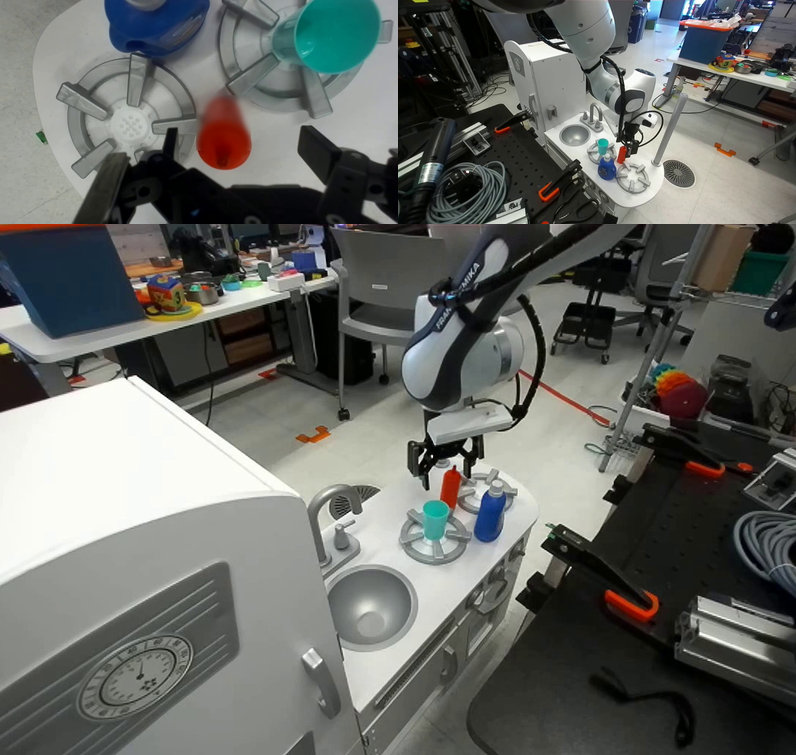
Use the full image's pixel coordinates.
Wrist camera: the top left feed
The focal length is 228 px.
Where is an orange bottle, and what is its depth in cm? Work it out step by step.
Position in the image: (223, 137)
Opposite edges: (197, 144), (245, 125)
Apparent size = √((245 − 197)² + (144 − 125)²) = 52 px
Real size ≈ 3.2 cm
Distance = focal length × real size / apparent size = 228 × 3.2 / 52 = 14.0 cm
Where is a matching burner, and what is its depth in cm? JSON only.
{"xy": [138, 82], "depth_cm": 20.5}
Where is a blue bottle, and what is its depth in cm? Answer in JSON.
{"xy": [155, 27], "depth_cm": 12.3}
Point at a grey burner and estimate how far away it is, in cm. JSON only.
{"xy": [253, 74], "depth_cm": 19.6}
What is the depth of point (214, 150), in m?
0.136
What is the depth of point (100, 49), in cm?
22.0
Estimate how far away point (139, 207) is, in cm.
26.1
